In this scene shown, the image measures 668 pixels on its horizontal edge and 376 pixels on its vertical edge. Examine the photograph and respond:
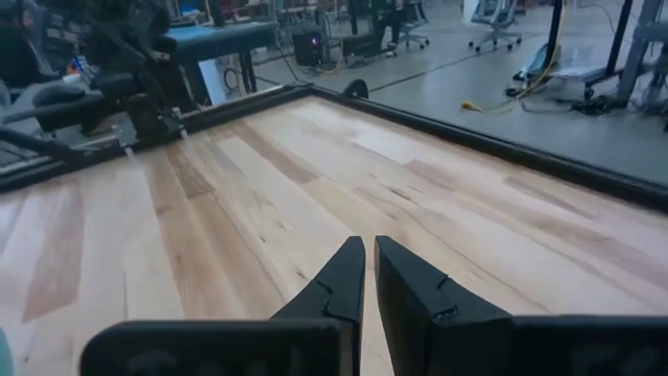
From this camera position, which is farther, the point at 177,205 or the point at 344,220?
the point at 177,205

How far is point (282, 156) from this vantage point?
0.549 metres

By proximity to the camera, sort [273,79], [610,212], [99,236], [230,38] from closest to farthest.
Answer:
[610,212] → [99,236] → [230,38] → [273,79]

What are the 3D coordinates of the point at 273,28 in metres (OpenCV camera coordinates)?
(-0.210, -0.547, 1.150)

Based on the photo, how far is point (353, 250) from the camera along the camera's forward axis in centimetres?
9.2

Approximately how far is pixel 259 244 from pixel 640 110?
3180 mm

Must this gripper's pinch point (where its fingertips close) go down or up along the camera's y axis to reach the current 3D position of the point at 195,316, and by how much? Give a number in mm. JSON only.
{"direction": "down", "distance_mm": 91}

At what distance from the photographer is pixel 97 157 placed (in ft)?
2.099

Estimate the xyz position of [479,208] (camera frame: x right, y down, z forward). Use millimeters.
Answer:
(153, 20, 360)

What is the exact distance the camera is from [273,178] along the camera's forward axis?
0.488 meters

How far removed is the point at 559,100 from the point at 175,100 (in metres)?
2.980

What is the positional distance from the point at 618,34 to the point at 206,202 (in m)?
3.474

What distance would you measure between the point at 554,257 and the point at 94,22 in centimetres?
60.5

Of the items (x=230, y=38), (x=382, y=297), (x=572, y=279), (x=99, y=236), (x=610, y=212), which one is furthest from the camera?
(x=230, y=38)

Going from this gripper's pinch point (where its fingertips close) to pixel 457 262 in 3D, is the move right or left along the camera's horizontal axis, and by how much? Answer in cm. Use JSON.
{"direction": "right", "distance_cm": 9.7}

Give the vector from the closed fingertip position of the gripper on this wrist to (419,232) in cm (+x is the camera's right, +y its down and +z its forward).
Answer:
(7.3, 2.5, 23.2)

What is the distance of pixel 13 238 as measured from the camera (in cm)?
44.7

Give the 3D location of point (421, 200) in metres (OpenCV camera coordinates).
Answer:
(0.098, 0.012, 0.389)

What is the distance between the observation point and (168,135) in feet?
2.250

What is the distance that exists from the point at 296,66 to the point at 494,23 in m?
2.745

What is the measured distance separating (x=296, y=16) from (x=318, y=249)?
5143 mm

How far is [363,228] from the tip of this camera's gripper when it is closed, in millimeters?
252

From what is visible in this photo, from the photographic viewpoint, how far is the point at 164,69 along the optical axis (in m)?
0.581

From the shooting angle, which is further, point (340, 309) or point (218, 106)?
point (218, 106)

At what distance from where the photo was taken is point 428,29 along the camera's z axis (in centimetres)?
577.7

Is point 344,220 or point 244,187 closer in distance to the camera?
point 344,220

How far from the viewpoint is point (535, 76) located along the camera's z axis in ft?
10.312
